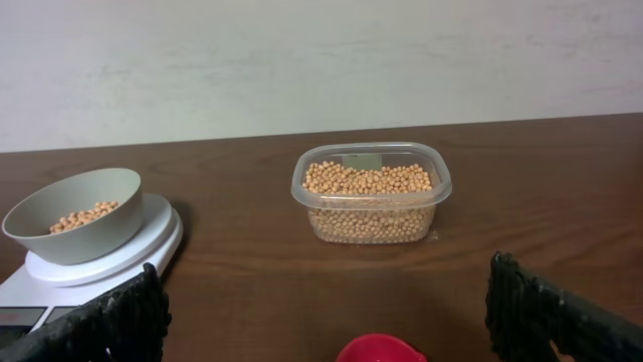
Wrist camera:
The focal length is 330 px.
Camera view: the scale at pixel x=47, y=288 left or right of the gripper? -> left
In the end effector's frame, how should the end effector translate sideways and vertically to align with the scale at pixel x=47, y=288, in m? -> 0.259 m left, 0.151 m down
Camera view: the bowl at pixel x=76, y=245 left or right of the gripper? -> left
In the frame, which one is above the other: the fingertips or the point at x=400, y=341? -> the fingertips
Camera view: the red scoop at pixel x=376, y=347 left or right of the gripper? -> right
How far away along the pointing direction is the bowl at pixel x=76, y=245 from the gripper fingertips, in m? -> ~0.163 m
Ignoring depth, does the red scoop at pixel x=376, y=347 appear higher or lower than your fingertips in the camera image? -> lower
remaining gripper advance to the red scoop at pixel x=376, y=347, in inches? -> ~3.1 in
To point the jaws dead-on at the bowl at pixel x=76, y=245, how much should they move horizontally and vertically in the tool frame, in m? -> 0.215 m left, 0.102 m down
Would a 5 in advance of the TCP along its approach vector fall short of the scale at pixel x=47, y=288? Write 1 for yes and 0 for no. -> 1
